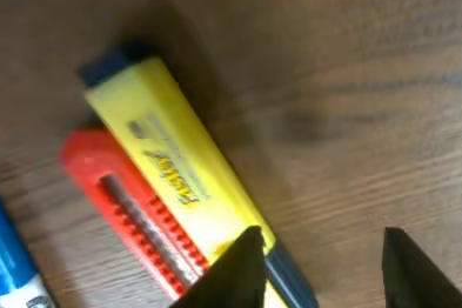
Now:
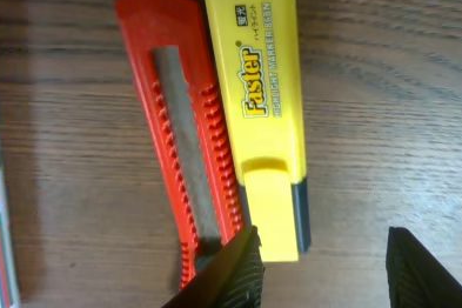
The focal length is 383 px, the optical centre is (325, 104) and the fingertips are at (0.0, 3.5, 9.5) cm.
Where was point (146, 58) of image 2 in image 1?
[96, 189]
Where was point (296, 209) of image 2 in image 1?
[278, 281]
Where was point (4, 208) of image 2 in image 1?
out of view
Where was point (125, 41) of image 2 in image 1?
[76, 182]
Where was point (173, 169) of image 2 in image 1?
[163, 274]
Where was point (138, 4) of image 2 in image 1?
[71, 150]
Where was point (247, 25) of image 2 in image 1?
[145, 135]
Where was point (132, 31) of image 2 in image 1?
[76, 172]
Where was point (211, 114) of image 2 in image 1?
[166, 218]
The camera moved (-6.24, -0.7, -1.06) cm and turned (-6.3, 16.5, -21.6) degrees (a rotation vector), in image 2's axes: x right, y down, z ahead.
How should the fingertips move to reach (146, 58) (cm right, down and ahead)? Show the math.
Match in image 1: (96, 189)
Lens distortion: small
Without the rotation = (96, 189) rotated by (6.3, -16.5, 21.6) degrees = (-99, 26)
Parallax in x = -99 - 146 = -245 px
Pixels from centre = -99 - 325 = -424 px
Depth = (focal length * move right - pixels from centre * move ahead) / parallax = (383 * (-6.24) - (-424) * (-1.06)) / (-245) = (-2389.92 - 449.44) / (-245) = -2839.36 / (-245) = 11.6 cm
Right of the camera = (x - centre x) * depth / focal length = (146 - 325) * 11.6 / 383 = -5.4 cm
Down from the camera = (y - centre y) * depth / focal length = (58 - 104) * 11.6 / 383 = -1.4 cm
From the fingertips = (right, down, depth) - fingertips = (-5.4, -1.4, 11.6) - (0.0, 3.5, 9.5) = (-5.4, -4.9, 2.1) cm
Between the fingers? no
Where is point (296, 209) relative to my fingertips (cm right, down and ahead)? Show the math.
Match in image 1: (278, 281)
Lens distortion: small
Without the rotation = (278, 281) rotated by (6.3, -16.5, 21.6) degrees = (105, 196)
Parallax in x = 105 - 296 = -191 px
Pixels from centre = 105 - 325 = -220 px
Depth = (focal length * move right - pixels from centre * move ahead) / parallax = (383 * (-6.24) - (-220) * (-1.06)) / (-191) = (-2389.92 - 233.2) / (-191) = -2623.12 / (-191) = 13.7 cm
Right of the camera = (x - centre x) * depth / focal length = (296 - 325) * 13.7 / 383 = -1.0 cm
Down from the camera = (y - centre y) * depth / focal length = (209 - 104) * 13.7 / 383 = 3.8 cm
From the fingertips = (right, down, depth) - fingertips = (-1.0, 3.8, 13.7) - (0.0, 3.5, 9.5) = (-1.0, 0.3, 4.2) cm
Between the fingers? no
